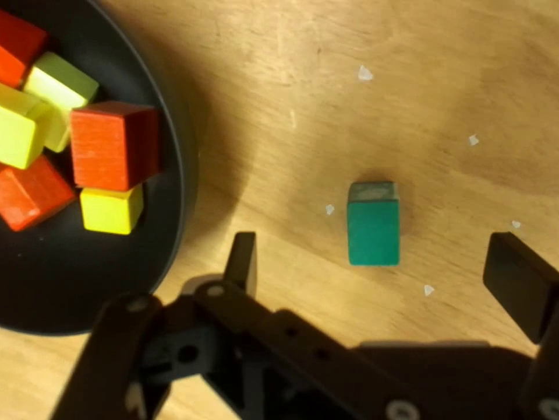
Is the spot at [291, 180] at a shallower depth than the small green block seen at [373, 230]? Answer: No
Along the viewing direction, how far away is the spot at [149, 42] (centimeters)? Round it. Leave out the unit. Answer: 20
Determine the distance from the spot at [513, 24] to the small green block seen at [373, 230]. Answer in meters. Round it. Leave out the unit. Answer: 0.11
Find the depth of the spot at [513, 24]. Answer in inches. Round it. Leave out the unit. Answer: 7
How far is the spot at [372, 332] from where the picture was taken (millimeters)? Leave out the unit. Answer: 255
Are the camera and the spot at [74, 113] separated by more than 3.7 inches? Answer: Yes
